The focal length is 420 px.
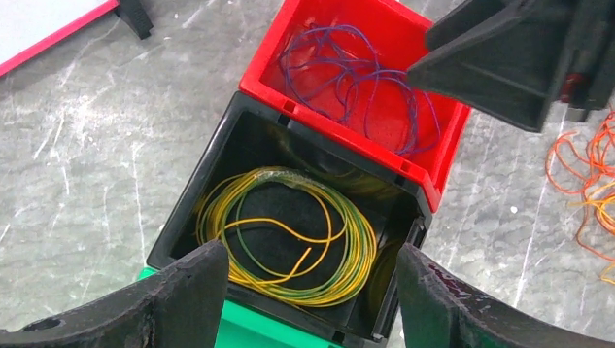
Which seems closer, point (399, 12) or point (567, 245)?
point (399, 12)

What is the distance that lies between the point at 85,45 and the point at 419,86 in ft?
0.84

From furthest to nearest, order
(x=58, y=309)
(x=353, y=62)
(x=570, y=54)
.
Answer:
(x=353, y=62) > (x=58, y=309) > (x=570, y=54)

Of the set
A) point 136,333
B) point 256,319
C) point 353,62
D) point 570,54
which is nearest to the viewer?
point 136,333

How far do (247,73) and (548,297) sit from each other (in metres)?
0.35

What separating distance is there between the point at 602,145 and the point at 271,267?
379mm

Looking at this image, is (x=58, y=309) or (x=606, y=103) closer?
(x=606, y=103)

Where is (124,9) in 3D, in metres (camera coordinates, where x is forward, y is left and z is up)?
(0.311, 0.130, 0.117)

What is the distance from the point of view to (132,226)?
0.32m

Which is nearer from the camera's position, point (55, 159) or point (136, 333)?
point (136, 333)

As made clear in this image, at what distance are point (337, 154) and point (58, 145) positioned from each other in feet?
0.67

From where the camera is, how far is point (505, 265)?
383 millimetres

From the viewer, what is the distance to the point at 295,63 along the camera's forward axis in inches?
14.50

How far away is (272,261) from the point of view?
0.33 meters

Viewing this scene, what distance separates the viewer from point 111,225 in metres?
0.31

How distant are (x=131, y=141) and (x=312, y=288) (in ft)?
0.59

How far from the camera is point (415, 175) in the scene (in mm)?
288

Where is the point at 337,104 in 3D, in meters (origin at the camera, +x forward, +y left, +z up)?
(0.371, -0.027, 0.060)

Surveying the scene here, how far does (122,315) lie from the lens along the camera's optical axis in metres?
0.08

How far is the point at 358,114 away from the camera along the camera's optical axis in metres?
0.37

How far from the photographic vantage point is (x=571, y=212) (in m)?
0.41

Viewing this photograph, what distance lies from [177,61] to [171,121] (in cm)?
5.0

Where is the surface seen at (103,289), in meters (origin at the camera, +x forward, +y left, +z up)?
(0.304, 0.147, -0.083)
